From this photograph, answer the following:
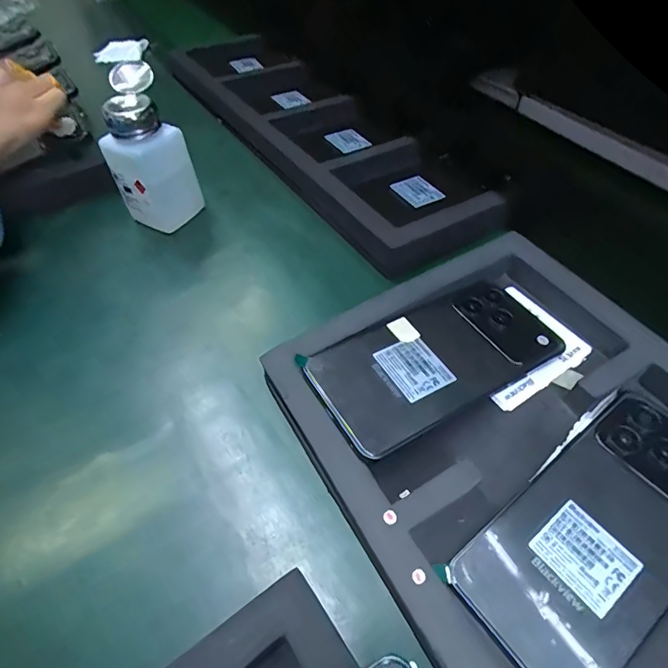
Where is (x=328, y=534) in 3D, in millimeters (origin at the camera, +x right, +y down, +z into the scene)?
(-3, 112, 248)

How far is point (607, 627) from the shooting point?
0.20m

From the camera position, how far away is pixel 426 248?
14.26 inches

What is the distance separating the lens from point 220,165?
1.439 ft

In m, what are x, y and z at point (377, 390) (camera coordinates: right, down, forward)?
(0.026, 0.033, 0.260)

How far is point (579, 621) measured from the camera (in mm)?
202

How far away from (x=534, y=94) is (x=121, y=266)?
47.0 centimetres

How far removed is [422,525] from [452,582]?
2.8cm

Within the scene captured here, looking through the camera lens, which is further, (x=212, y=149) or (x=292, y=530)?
(x=212, y=149)

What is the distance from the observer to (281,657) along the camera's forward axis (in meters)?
0.20

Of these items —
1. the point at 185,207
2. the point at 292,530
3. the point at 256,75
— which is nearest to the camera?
the point at 292,530

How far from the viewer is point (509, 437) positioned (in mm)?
266

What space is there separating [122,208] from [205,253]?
0.334 ft

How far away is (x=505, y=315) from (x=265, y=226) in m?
0.24

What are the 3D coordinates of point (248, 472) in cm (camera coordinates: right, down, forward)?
(-5.2, 8.4, 27.0)

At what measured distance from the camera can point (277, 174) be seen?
1.412 feet

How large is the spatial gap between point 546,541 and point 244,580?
6.23 inches

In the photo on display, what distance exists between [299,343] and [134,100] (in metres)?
0.24

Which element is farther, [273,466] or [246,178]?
[246,178]

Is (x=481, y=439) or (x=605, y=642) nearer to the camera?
(x=605, y=642)

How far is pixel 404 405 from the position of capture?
0.834 feet

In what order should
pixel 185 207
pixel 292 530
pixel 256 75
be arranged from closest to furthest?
pixel 292 530, pixel 185 207, pixel 256 75

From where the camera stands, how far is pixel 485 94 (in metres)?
0.53
